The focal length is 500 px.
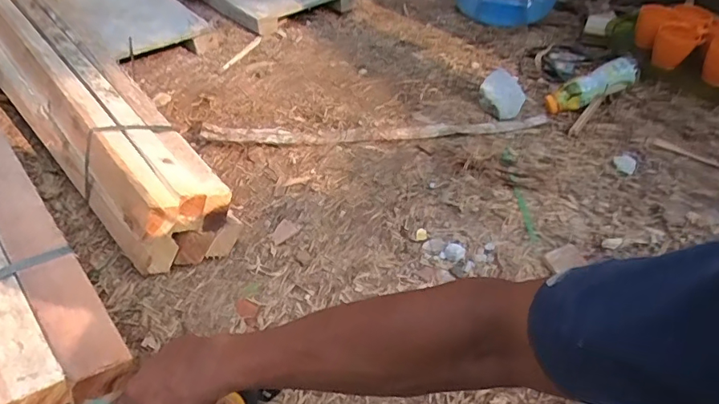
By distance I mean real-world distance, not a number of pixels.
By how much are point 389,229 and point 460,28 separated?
2.418 ft

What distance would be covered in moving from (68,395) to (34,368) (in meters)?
0.04

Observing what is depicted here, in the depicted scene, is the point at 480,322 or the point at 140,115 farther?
the point at 140,115

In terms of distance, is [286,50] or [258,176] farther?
[286,50]

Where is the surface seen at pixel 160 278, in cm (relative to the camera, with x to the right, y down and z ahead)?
(-26.1, 10.0, 65.1)

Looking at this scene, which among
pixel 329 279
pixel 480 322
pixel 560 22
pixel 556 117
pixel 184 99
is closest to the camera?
pixel 480 322

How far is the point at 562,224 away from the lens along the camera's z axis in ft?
2.61

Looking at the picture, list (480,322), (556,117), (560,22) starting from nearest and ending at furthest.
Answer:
(480,322) < (556,117) < (560,22)

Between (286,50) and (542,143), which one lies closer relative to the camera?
(542,143)

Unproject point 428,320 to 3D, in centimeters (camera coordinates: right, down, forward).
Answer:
(4.5, 7.7, 32.6)

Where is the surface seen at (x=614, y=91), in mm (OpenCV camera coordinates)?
(570, -247, 1113)

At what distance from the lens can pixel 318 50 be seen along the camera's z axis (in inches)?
42.19

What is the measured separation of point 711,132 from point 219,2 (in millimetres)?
1100

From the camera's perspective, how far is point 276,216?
757 millimetres

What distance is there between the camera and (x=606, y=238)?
2.568 feet

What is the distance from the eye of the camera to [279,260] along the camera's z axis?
70.0 cm

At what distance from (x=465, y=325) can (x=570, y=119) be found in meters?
0.89

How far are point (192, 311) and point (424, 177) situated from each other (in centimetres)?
43.3

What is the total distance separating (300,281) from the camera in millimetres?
670

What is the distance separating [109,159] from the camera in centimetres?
61.4

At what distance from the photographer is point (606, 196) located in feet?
2.81

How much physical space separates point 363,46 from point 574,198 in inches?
22.12

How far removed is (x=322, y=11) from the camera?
3.806 feet
